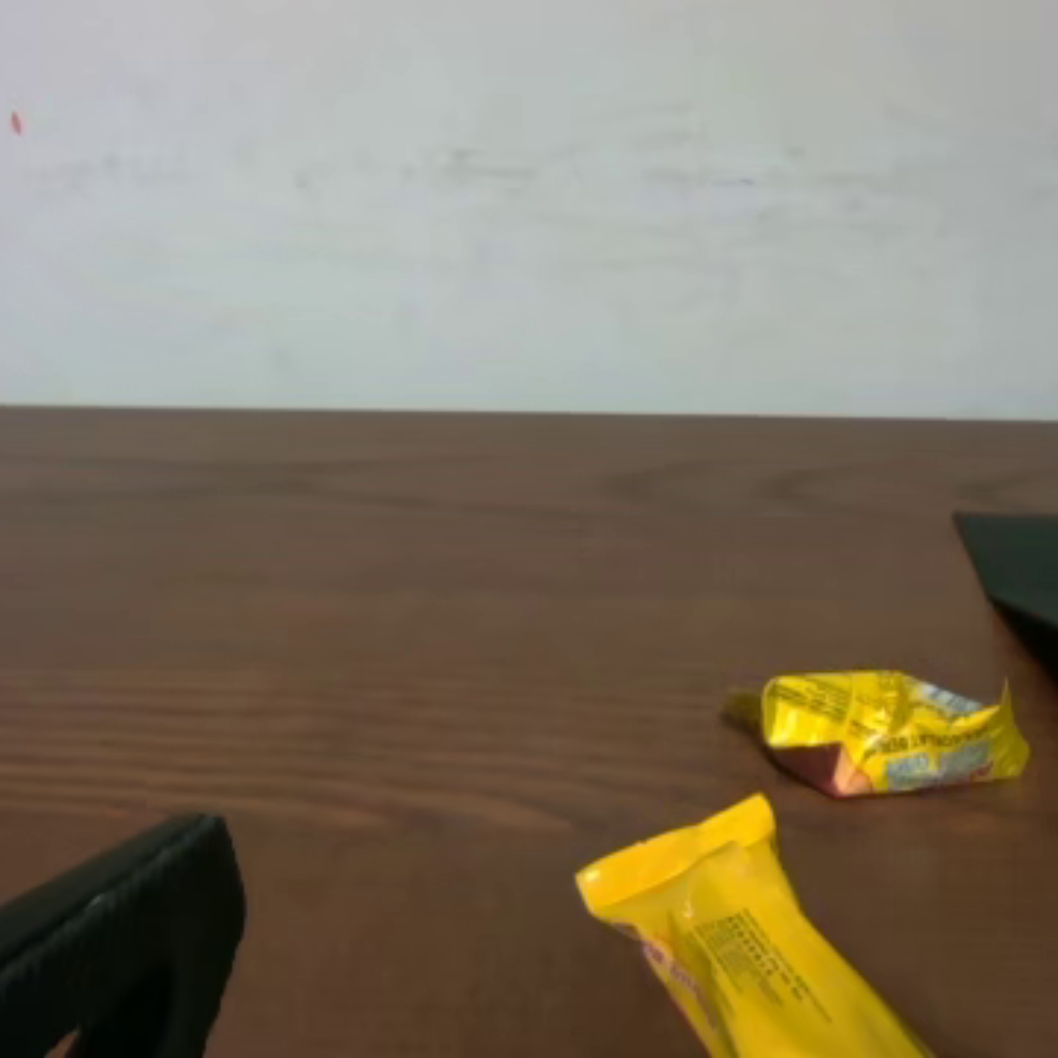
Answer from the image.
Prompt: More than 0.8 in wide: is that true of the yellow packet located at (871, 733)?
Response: yep

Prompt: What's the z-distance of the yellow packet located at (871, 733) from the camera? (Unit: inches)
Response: 13.0 in

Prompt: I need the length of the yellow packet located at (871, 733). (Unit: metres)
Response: 0.089 m

